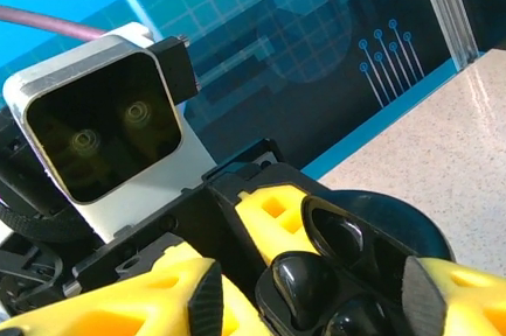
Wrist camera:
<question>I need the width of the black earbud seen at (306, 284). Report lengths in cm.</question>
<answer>1.3 cm.</answer>
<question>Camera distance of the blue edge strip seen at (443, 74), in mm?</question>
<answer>918 mm.</answer>
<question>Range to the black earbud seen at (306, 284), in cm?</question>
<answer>10.3 cm.</answer>
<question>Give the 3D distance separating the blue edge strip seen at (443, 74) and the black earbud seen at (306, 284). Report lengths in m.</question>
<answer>0.867 m.</answer>
